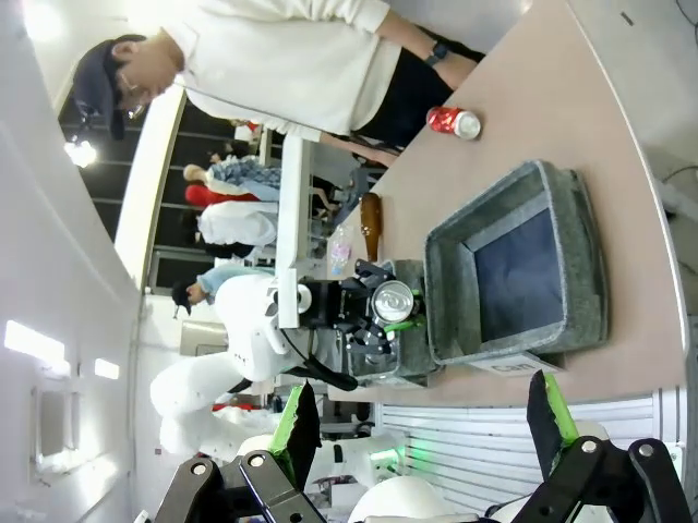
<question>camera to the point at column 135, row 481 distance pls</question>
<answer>Around 478.4 cm.</answer>
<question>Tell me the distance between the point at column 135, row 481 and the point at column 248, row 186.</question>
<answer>Around 459.1 cm.</answer>
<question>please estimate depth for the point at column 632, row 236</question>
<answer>Around 35.5 cm.</answer>
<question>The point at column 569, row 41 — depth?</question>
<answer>Around 42.7 cm.</answer>
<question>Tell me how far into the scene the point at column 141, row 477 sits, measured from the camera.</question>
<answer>Around 484.1 cm.</answer>
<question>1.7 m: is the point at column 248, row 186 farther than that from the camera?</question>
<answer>Yes.</answer>
